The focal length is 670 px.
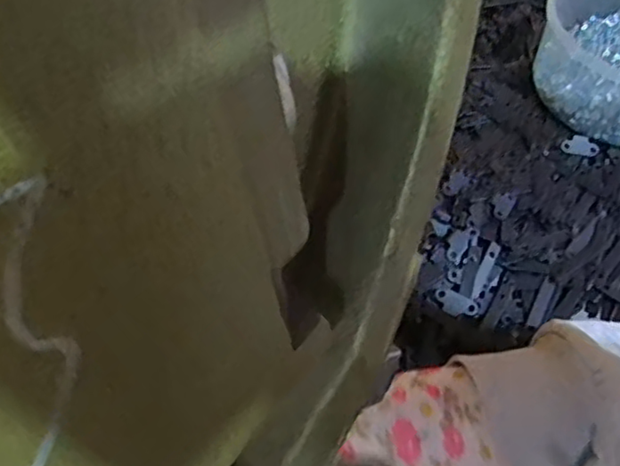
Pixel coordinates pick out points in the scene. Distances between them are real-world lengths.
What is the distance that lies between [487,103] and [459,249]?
159mm

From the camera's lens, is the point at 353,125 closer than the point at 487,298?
Yes

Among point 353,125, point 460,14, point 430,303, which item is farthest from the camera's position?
point 430,303

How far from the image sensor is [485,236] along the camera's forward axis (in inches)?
17.89

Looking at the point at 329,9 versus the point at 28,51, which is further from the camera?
the point at 329,9

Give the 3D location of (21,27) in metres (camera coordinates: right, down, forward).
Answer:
(-0.031, -0.022, 0.075)

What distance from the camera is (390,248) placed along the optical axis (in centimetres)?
17.3

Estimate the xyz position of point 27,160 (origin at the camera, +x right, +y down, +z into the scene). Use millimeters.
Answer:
(-34, -8, 81)

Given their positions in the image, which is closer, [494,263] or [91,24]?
[91,24]

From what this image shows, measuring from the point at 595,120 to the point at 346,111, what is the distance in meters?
0.398

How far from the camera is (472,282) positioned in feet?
1.440

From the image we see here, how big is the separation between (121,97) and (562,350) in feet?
0.901

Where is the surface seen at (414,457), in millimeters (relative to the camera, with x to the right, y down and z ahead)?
(47, 101, 290)

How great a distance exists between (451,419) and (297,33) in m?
0.198

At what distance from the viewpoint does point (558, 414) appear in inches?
11.55

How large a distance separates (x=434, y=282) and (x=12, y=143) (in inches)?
15.13

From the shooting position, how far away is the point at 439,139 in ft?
0.549

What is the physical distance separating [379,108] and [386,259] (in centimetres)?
3.9

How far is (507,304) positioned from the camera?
1.424 feet

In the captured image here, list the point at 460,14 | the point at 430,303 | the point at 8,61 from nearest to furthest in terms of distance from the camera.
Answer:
the point at 8,61 < the point at 460,14 < the point at 430,303

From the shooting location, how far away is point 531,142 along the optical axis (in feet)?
1.698

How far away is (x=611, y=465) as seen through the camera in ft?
0.926

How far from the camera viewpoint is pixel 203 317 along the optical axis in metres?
0.120
